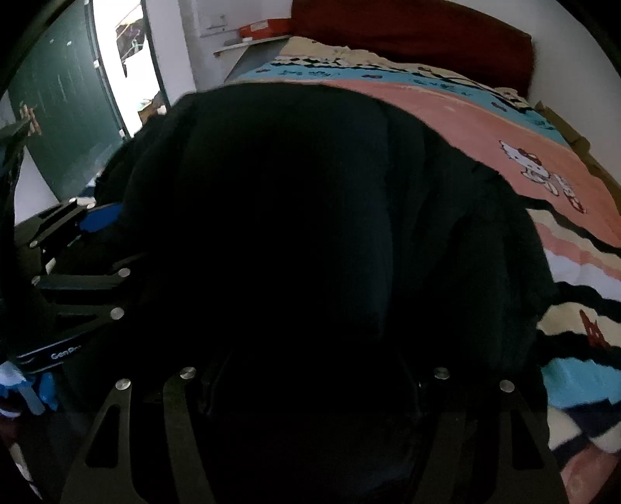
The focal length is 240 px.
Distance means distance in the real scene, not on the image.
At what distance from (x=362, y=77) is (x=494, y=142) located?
22.14 inches

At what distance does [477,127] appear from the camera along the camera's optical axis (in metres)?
0.44

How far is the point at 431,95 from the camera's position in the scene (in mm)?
566

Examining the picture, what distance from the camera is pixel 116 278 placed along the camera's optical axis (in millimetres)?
91

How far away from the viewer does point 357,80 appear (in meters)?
0.64

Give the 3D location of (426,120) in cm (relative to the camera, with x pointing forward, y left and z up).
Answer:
(43.1, -25.1, 32.7)

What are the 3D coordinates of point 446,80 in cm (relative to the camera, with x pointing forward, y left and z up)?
(71.8, -59.0, 83.2)

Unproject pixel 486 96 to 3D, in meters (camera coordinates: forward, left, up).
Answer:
(0.644, -0.743, 0.732)

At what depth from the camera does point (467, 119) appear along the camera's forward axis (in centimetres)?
46.4

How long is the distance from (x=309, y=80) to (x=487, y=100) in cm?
74.3

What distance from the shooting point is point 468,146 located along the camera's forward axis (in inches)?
14.56

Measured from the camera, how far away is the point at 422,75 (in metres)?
0.74

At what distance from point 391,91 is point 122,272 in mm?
770

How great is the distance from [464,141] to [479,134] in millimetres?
107

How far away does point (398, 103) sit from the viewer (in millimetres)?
489

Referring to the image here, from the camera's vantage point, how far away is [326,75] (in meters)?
0.71

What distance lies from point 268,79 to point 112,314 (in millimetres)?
986
